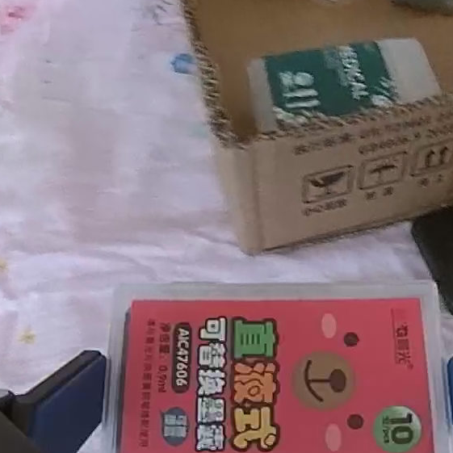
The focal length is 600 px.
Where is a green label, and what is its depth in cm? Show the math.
Location: (319, 81)
Edge pixels: (270, 91), (389, 70)
Apparent size = √((389 - 270)² + (91 - 70)²) = 121 px
Real size ≈ 5.4 cm
Depth = focal length × real size / apparent size = 600 × 5.4 / 121 = 26.8 cm
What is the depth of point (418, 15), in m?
0.350
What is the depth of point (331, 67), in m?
0.260
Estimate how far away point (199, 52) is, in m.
0.240
